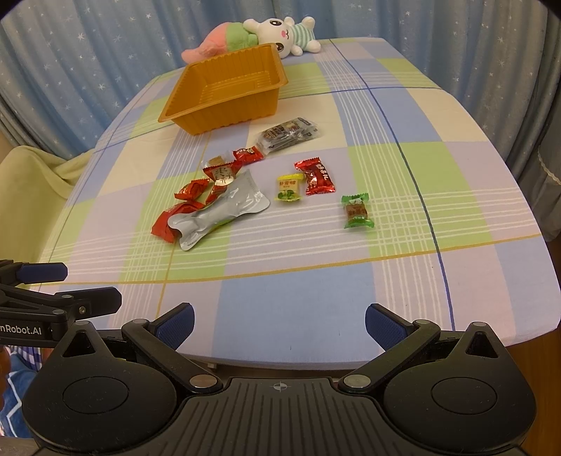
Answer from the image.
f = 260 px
In terms of distance to the camera, which is greater: the empty orange tray or the green candy at (357, 211)? Tell me briefly. The empty orange tray is the farther one.
Give me the depth of the yellow candy at (289, 187). A rough figure will do. Tell me briefly. 294 mm, roughly.
Ranking the silver pouch and the plush rabbit by distance from the camera, which comes out farther? Tell me briefly. It's the plush rabbit.
What width must the gripper clear to close on the yellow candy at (289, 187)? A rough figure will do. Tell me briefly. 25 mm, roughly.
